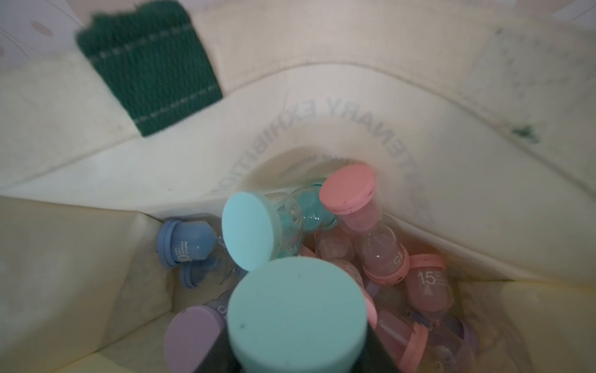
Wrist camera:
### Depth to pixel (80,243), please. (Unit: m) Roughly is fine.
Looks like 0.14 m.

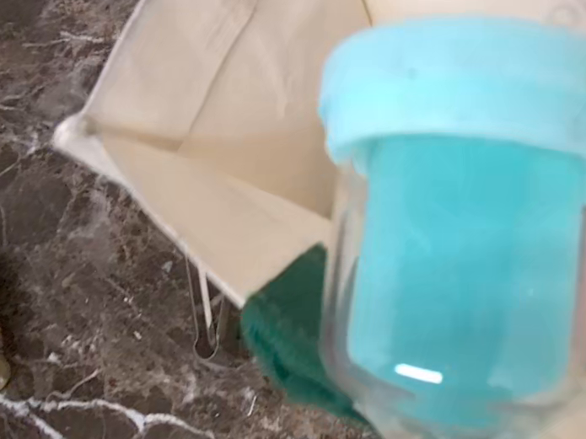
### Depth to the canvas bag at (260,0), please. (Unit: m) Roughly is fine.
Looks like 0.20 m.

